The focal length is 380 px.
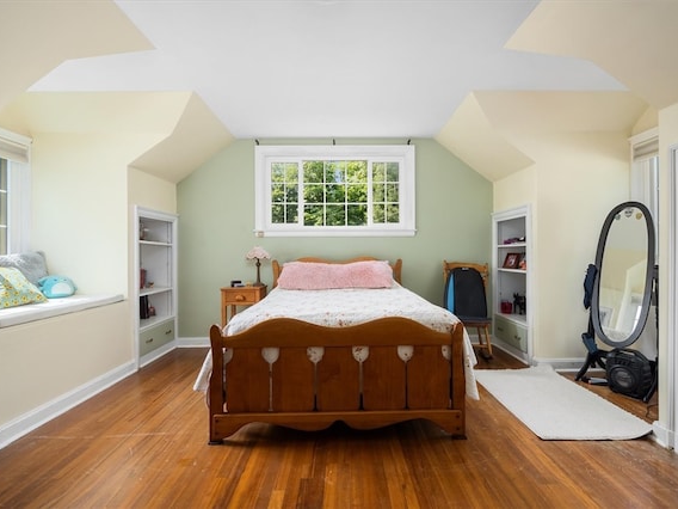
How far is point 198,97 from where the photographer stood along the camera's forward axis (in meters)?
3.35

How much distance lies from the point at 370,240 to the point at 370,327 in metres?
2.43

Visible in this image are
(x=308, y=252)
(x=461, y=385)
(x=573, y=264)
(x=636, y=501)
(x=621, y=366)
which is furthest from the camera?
(x=308, y=252)

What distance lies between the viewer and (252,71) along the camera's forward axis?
286cm

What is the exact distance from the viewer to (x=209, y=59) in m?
2.69

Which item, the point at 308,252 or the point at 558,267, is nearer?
the point at 558,267

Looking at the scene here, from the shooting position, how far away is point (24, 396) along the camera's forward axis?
241 cm

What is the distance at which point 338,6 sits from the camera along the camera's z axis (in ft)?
6.91

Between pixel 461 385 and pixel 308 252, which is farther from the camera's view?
pixel 308 252

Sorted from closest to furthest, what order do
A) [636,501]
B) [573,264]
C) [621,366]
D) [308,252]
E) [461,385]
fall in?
[636,501]
[461,385]
[621,366]
[573,264]
[308,252]

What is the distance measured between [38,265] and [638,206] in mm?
5133

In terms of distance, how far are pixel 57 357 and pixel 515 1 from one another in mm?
3666

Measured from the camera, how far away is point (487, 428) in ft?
7.77

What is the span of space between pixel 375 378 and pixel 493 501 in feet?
2.63

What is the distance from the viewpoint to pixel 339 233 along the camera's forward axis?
4.53 metres

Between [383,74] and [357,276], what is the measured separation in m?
1.95

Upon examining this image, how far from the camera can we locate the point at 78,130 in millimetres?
3513

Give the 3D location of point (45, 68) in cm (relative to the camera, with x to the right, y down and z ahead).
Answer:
(-172, -109, 225)

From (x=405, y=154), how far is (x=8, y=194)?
13.0 feet

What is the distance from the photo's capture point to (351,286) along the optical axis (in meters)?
3.94

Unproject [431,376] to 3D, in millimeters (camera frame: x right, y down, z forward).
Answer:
(538, 711, 2195)

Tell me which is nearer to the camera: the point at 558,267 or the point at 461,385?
the point at 461,385

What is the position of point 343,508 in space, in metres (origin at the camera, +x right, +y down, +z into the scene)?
(0.02, 1.08, 1.62)
